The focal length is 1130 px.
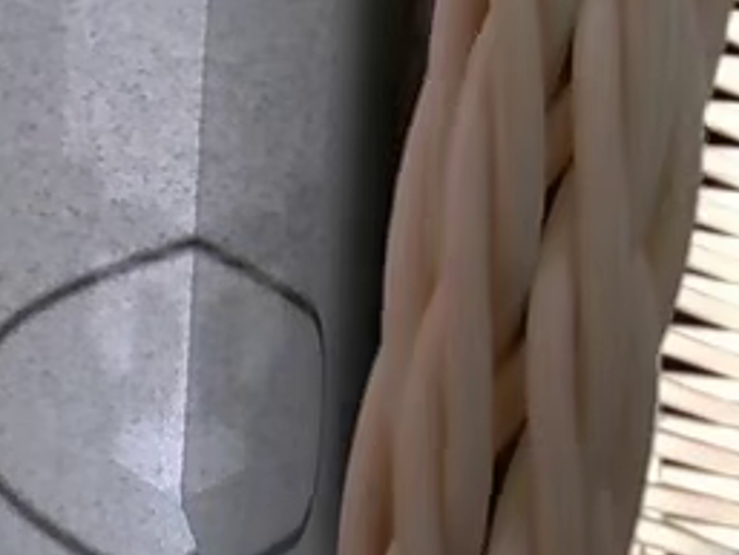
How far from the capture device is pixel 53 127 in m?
0.478

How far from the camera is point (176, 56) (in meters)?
0.482

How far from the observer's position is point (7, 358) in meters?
0.470

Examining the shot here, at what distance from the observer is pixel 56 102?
478 mm

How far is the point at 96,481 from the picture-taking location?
468mm

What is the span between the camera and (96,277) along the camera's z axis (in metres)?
0.474

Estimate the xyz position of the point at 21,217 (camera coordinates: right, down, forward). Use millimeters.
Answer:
(-148, -25, 474)

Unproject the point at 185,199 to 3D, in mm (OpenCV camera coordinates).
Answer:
(-79, -33, 479)

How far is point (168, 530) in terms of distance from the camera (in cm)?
46.8

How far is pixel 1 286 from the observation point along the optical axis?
0.472m

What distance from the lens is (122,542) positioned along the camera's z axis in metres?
0.466
